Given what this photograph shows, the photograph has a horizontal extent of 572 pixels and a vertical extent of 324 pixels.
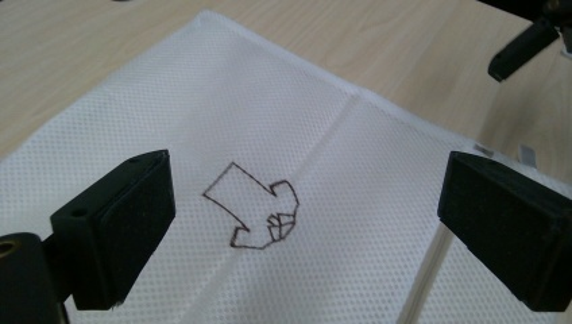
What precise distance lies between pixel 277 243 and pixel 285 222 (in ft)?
0.06

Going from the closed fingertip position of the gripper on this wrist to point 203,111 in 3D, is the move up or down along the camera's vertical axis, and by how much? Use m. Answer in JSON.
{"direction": "up", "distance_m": 0.047}

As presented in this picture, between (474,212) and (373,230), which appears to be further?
(373,230)

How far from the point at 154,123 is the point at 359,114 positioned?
0.18 m

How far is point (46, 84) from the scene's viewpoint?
26.9cm

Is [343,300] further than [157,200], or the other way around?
[343,300]

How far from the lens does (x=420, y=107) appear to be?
0.28m

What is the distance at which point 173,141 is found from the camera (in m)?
0.24

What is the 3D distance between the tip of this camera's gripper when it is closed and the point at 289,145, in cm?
13.7

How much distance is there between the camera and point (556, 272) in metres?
0.06

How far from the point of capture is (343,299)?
19.2cm

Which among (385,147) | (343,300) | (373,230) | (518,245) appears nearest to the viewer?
(518,245)

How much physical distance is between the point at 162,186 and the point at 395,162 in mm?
205

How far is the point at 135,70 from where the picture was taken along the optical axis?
0.28 meters

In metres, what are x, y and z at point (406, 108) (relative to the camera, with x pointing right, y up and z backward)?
(0.114, 0.051, -0.276)

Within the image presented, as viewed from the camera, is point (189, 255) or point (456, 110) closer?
point (189, 255)

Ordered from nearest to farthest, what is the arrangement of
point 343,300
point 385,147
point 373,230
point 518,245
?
point 518,245, point 343,300, point 373,230, point 385,147

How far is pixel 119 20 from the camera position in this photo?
316 mm

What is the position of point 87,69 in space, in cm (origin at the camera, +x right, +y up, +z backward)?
(-19.2, 8.9, -28.0)

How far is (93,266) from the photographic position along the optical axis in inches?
2.43

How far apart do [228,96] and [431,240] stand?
0.679 feet

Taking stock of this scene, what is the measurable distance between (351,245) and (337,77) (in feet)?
0.54

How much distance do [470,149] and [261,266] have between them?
20.5 cm

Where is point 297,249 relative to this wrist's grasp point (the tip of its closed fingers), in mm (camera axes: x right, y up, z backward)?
(-2, -59, -94)

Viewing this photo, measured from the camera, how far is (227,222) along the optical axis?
0.697 ft

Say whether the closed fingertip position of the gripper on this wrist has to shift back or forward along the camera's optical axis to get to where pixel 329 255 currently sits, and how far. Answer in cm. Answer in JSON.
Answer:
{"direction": "forward", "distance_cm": 9.3}

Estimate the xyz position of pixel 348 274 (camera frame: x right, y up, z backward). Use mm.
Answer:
(43, -77, -199)
